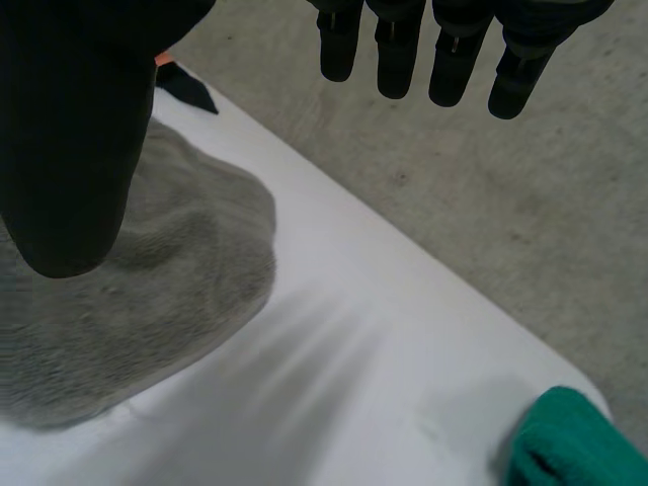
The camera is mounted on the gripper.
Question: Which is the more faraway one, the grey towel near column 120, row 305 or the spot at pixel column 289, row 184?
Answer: The spot at pixel column 289, row 184

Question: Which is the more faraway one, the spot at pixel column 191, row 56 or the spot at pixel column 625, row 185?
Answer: The spot at pixel column 191, row 56

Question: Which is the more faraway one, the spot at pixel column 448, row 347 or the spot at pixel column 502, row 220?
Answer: The spot at pixel column 502, row 220

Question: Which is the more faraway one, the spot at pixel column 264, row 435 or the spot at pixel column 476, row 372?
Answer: The spot at pixel column 476, row 372

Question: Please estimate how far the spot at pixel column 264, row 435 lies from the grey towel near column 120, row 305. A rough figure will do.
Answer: 0.12 m

